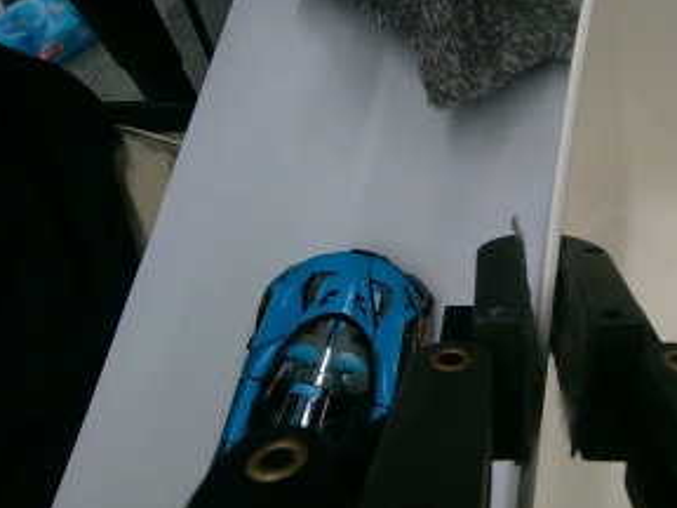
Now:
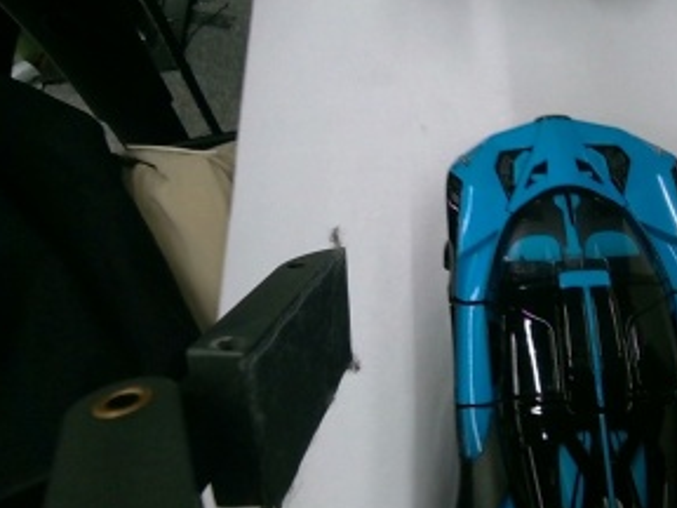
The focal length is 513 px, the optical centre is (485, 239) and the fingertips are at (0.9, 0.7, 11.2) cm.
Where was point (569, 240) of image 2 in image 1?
[325, 354]
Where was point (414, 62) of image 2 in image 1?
[305, 166]
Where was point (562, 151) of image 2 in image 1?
[352, 284]
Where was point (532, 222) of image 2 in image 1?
[308, 334]
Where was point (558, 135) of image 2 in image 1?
[356, 268]
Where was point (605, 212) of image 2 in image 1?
[357, 339]
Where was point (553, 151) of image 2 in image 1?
[346, 282]
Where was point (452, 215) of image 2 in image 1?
[264, 313]
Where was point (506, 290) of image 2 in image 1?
[273, 376]
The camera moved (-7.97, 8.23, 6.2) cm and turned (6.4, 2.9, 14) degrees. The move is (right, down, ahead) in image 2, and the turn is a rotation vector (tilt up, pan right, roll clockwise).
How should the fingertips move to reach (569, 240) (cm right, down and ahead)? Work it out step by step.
In image 1: (325, 354)
Lens distortion: small
Corrected for the turn = (325, 354) rotated by (-6.4, -2.9, -14) degrees = (332, 459)
Parallax in x = 332 - 569 = -237 px
Pixels from centre = 332 - 485 = -153 px
Depth = (focal length * move right - pixels from centre * move ahead) / parallax = (513 * (-7.97) - (-153) * 6.2) / (-237) = (-4088.61 - (-948.6)) / (-237) = -3140.01 / (-237) = 13.2 cm
Right of the camera = (x - centre x) * depth / focal length = (569 - 485) * 13.2 / 513 = 2.2 cm
Down from the camera = (y - centre y) * depth / focal length = (240 - 239) * 13.2 / 513 = 0.0 cm
From the fingertips = (right, down, depth) - fingertips = (2.2, 0.0, 13.2) - (0.9, 0.7, 11.2) = (1.3, -0.7, 2.0) cm
Is that point where the fingertips would close? no
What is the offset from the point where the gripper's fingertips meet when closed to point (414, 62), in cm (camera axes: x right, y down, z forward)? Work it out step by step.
In image 1: (305, 166)
Lens distortion: small
Corrected for the turn = (305, 166) rotated by (-6.4, -2.9, -14) degrees = (271, 272)
Parallax in y = 272 - 62 = 210 px
Pixels from centre = 272 - 239 = 33 px
Depth = (focal length * move down - pixels from centre * move ahead) / parallax = (513 * 8.23 - 33 * 6.2) / 210 = (4221.99 - 204.6) / 210 = 4017.39 / 210 = 19.1 cm
Right of the camera = (x - centre x) * depth / focal length = (414 - 485) * 19.1 / 513 = -2.6 cm
Down from the camera = (y - centre y) * depth / focal length = (62 - 239) * 19.1 / 513 = -6.6 cm
From the fingertips = (right, down, depth) - fingertips = (-2.6, -6.6, 19.1) - (0.9, 0.7, 11.2) = (-3.5, -7.3, 7.9) cm
Is that point where the fingertips would close? no
